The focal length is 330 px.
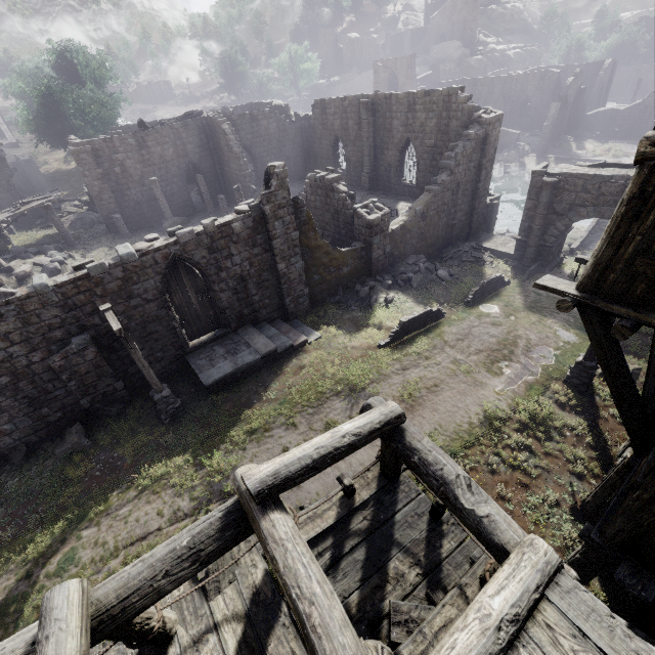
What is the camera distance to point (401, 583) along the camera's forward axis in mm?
5578

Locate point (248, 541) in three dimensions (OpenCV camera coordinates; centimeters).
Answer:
(-146, 395, 603)

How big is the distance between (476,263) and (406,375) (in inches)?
477

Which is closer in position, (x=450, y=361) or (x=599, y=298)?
(x=599, y=298)

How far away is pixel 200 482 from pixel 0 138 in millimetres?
69187

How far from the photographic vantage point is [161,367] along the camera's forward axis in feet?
44.1

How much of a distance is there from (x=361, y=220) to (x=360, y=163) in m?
14.9

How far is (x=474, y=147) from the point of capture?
1969 centimetres

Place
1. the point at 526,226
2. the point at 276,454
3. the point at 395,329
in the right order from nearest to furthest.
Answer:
the point at 276,454 → the point at 395,329 → the point at 526,226

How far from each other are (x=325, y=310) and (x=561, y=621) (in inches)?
568

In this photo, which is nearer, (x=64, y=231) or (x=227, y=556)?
(x=227, y=556)

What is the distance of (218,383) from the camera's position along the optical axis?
12688mm

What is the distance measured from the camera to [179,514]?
359 inches

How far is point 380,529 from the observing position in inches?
244

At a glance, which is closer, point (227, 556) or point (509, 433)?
point (227, 556)

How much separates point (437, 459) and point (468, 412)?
7.03 m

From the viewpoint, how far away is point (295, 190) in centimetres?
3169

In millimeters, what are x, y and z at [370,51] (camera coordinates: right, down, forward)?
(10567, -67007, 79562)

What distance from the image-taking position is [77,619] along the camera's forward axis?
3.30 meters

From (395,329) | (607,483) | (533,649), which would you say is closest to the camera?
(533,649)

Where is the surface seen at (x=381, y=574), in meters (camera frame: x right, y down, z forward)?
(0.93, 4.28, 5.67)

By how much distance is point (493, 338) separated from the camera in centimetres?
1395

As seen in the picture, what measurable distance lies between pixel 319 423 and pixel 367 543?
5.15 m
